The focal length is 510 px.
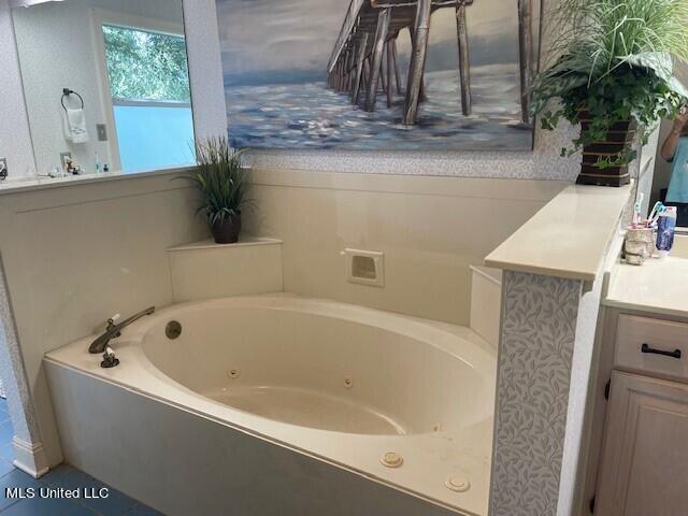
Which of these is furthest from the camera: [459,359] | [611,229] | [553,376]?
[459,359]

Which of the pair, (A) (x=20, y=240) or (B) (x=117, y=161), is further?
(B) (x=117, y=161)

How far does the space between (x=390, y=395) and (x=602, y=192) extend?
1.18 meters

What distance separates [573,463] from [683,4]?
1248mm

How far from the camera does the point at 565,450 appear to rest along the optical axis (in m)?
1.01

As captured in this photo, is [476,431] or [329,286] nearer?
[476,431]

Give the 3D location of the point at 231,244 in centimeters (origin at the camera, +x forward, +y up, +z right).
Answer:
(262, 7, -57)

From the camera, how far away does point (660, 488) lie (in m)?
1.38

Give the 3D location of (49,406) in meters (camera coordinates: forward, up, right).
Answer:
(2.08, -0.60, -1.19)

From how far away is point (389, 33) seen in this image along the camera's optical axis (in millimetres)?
2059

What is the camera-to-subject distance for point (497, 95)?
1902 mm

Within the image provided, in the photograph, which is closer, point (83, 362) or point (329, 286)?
point (83, 362)

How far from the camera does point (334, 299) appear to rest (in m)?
2.53

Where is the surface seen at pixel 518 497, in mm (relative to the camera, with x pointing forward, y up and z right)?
(1026, -477, 348)

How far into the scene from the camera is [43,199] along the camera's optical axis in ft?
6.57

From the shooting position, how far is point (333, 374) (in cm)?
238

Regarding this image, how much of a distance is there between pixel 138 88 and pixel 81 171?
0.68 m

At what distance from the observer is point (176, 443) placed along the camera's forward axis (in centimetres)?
168

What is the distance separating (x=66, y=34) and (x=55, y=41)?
0.27ft

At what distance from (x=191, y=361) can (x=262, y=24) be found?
1.61 metres

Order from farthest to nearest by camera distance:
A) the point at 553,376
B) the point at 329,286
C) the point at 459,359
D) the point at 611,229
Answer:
the point at 329,286, the point at 459,359, the point at 611,229, the point at 553,376

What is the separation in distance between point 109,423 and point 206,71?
69.9 inches

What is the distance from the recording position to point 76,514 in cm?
184
